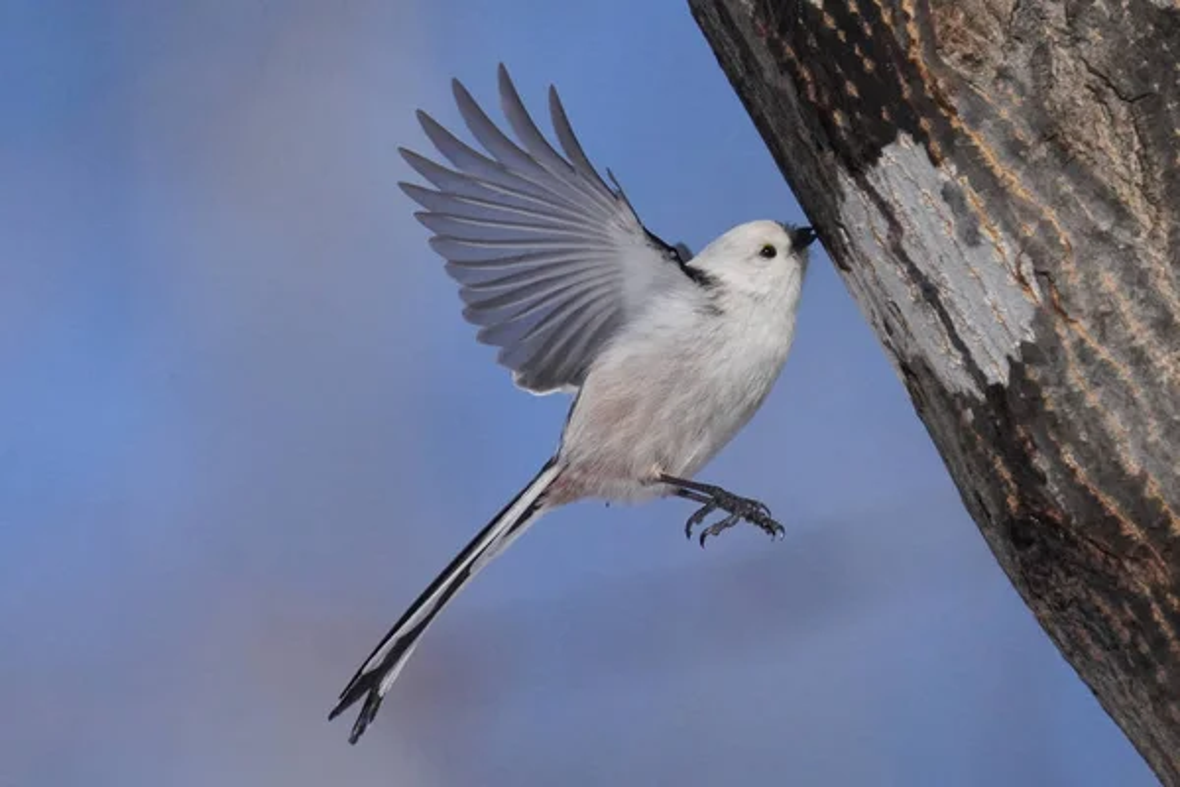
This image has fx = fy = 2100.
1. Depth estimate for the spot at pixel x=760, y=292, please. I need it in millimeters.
460 mm.
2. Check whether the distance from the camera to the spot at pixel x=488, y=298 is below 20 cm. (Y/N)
N.
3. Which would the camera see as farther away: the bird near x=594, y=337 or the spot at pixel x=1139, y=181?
The bird near x=594, y=337.
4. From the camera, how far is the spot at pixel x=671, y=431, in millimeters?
464 mm.
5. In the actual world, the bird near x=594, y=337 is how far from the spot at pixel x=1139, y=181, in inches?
6.6 in.
